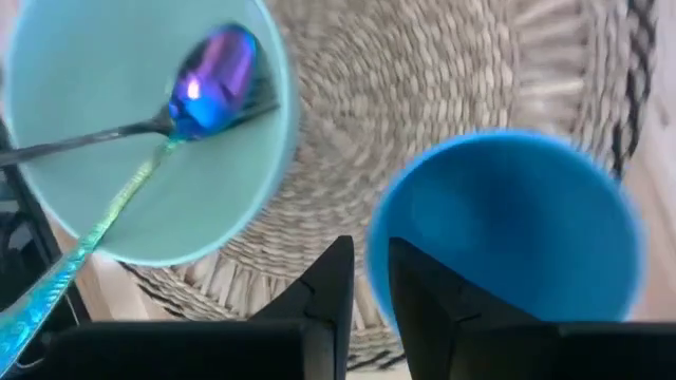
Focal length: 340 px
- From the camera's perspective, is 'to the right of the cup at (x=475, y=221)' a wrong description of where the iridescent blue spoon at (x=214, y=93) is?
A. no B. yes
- B
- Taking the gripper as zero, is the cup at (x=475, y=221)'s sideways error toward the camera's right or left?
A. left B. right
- B
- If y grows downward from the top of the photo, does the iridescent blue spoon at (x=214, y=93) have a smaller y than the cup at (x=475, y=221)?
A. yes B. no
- A
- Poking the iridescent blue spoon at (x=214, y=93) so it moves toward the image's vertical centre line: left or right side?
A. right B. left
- B
